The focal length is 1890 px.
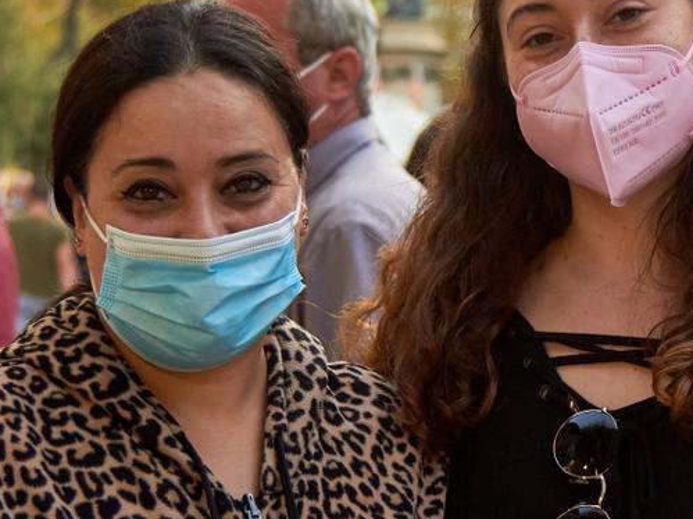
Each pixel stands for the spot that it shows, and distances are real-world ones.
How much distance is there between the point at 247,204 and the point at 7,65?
28313 mm

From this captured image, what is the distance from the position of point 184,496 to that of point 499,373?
0.50 meters

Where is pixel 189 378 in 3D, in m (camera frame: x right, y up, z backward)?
(-0.21, -0.16, -2.55)

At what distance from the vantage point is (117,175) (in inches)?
97.0

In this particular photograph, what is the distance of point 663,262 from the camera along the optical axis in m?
2.67

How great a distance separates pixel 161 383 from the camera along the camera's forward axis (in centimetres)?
252

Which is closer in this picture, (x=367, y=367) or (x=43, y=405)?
(x=43, y=405)

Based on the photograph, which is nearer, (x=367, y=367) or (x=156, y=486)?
(x=156, y=486)

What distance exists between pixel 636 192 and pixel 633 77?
18 centimetres

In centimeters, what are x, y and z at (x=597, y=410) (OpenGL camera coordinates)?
(34, -20, -252)

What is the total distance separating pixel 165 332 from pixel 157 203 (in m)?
0.17

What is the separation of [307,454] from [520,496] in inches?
11.5

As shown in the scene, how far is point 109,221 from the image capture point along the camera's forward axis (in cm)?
248

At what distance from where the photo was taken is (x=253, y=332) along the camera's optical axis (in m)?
2.55

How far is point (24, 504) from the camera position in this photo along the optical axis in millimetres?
2290

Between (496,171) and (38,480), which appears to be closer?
(38,480)

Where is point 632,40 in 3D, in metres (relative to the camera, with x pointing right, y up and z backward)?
(0.40, 0.31, -2.65)

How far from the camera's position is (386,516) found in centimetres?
254

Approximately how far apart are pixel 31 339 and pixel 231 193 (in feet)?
1.04

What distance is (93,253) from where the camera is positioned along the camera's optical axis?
2519 millimetres

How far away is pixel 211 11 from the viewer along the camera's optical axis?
8.38 ft
